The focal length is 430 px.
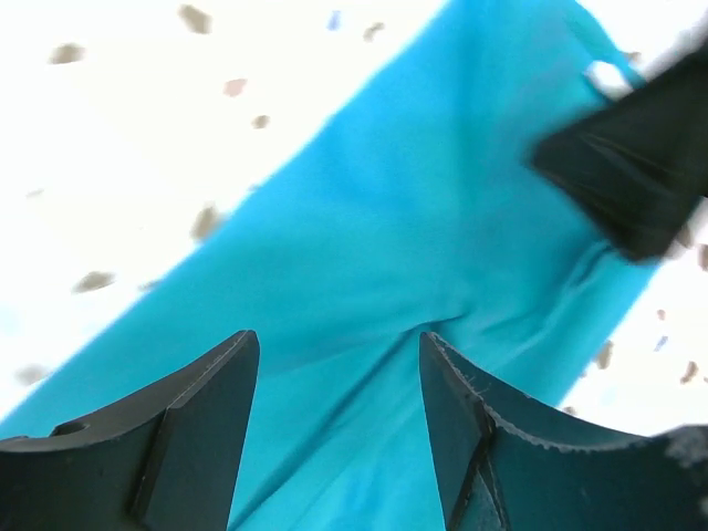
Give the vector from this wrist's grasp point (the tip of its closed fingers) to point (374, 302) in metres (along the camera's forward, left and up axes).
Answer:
(0.083, -0.015, 0.007)

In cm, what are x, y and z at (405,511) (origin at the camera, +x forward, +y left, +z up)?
(23.9, -2.5, -13.5)

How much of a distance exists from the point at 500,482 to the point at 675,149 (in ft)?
0.398

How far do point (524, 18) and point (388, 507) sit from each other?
29.1 cm

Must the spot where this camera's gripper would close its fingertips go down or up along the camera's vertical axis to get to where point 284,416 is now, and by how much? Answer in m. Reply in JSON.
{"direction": "down", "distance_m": 0.052}

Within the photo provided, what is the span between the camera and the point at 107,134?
0.671ft

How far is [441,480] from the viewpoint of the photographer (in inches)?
4.31

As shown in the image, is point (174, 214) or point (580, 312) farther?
point (580, 312)

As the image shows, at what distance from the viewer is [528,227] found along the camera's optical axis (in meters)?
0.254

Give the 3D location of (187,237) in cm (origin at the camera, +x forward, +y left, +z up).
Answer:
(21.5, 8.7, 1.6)

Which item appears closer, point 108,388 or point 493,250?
point 108,388

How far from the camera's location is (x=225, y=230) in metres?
0.215

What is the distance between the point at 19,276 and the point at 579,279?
0.297 meters

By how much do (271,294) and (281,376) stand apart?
4.3 cm

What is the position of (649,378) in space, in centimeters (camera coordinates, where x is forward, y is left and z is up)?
(28.9, -19.6, -7.4)

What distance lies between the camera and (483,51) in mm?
243

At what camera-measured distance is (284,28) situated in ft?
0.734

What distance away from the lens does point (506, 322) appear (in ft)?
0.824

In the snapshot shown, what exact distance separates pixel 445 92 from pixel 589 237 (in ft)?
0.405

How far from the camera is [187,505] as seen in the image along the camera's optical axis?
85mm

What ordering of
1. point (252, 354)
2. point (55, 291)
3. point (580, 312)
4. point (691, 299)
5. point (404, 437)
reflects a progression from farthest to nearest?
point (691, 299)
point (580, 312)
point (404, 437)
point (55, 291)
point (252, 354)

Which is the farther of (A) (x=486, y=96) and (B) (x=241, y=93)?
(A) (x=486, y=96)

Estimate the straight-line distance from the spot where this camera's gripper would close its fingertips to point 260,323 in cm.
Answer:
8.2

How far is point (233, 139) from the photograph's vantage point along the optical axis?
0.718 ft

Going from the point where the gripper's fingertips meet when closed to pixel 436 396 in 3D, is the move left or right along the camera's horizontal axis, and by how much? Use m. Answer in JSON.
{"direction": "right", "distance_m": 0.029}

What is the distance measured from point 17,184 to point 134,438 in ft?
0.628

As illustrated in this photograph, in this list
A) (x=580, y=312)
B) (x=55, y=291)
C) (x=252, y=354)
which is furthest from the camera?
(x=580, y=312)
